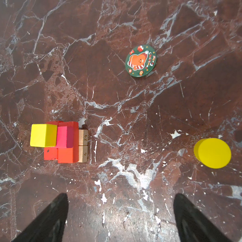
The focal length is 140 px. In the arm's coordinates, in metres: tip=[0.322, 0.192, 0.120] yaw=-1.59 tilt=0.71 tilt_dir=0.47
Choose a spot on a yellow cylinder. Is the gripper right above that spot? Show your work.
Yellow cylinder: at (212, 152)
Going straight down, the gripper lands at: (146, 170)
Error right in the picture ≈ 0.077 m
Error up in the picture ≈ 0.026 m
Picture right, in the arm's axes = (cos(yaw), sin(yaw)) = (cos(-1.59), sin(-1.59)) = (-0.019, -1.000)
Picture up, in the arm's axes = (-sin(yaw), cos(yaw)) = (1.000, -0.019)
Move = error right * picture right + error up * picture up = 0.077 * (-0.019, -1.000) + 0.026 * (1.000, -0.019) = (0.025, -0.077) m
New position = tip + move = (0.322, 0.192) + (0.025, -0.077) = (0.347, 0.115) m
Distance to move = sqrt(0.025^2 + (-0.077)^2) = 0.081 m
Lined up (within 0.02 m)? 0.081 >= 0.02, so no
